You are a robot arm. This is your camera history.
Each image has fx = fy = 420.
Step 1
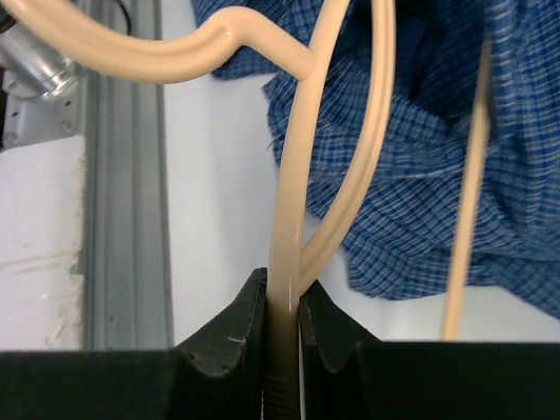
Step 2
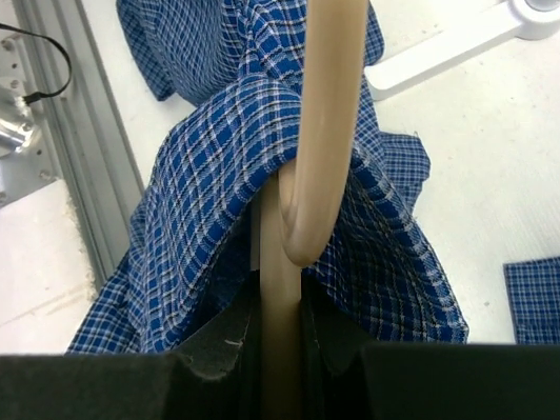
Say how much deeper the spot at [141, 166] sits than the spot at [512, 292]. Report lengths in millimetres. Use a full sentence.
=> The spot at [141, 166] sits deeper in the scene than the spot at [512, 292], by 97 millimetres.
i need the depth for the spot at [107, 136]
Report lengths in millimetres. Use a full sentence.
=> The spot at [107, 136] lies at roughly 485 millimetres from the camera.
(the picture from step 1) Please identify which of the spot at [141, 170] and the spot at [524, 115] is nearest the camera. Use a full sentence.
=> Of the two, the spot at [141, 170] and the spot at [524, 115], the one nearest the camera is the spot at [524, 115].
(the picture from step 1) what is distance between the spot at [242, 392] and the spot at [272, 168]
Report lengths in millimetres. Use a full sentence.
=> The distance from the spot at [242, 392] to the spot at [272, 168] is 331 millimetres.
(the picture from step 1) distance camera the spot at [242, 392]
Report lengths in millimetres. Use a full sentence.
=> The spot at [242, 392] has a depth from the camera of 66 millimetres.
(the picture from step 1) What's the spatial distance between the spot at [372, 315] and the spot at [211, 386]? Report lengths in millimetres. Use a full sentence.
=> The distance separating the spot at [372, 315] and the spot at [211, 386] is roughly 306 millimetres.
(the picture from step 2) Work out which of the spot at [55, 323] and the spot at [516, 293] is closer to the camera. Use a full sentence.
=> Of the spot at [55, 323] and the spot at [516, 293], the one in front from the camera's view is the spot at [516, 293].
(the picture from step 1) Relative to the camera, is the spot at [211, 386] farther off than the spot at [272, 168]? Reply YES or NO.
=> NO
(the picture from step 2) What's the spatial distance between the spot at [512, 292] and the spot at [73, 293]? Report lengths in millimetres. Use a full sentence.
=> Taking depth into account, the spot at [512, 292] and the spot at [73, 293] are 439 millimetres apart.
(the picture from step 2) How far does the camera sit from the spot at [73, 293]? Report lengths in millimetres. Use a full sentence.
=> By my estimate, the spot at [73, 293] is 442 millimetres from the camera.
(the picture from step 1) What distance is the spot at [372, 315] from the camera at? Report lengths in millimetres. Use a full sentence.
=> In camera coordinates, the spot at [372, 315] has a depth of 332 millimetres.
